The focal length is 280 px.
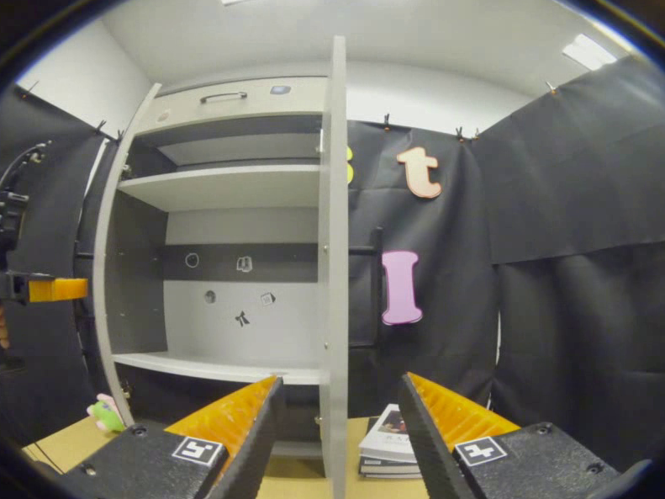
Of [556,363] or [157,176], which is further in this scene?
[556,363]

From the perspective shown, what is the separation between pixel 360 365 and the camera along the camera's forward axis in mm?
948

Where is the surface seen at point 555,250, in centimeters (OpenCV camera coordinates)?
(76.2, -2.1, 69.4)

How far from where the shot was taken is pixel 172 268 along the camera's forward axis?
0.732 meters

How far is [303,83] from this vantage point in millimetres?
531

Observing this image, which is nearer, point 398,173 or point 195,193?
point 195,193

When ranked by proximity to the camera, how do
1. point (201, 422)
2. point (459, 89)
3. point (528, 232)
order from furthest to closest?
1. point (459, 89)
2. point (528, 232)
3. point (201, 422)

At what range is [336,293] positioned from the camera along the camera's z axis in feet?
0.689

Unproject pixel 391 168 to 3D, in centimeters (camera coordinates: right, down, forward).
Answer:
(25.4, -40.7, 111.9)

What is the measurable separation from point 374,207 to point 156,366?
37.99 inches

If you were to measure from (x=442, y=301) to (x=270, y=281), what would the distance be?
68.0 centimetres

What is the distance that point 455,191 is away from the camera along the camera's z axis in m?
1.092

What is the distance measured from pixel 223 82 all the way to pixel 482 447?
0.818 meters

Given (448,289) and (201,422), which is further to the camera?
(448,289)

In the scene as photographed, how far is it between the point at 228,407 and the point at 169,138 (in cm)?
71.6

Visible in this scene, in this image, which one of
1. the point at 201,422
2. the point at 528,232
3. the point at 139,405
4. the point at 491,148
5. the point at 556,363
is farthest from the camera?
the point at 491,148

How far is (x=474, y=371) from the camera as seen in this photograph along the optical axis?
93.9 cm

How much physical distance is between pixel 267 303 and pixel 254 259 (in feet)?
0.484

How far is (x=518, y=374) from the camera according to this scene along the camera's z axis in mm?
783

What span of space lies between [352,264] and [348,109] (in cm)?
90.7

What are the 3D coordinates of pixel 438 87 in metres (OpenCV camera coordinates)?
(0.635, -1.163, 1.291)

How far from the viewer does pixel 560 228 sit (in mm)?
670

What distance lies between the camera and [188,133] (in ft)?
1.784
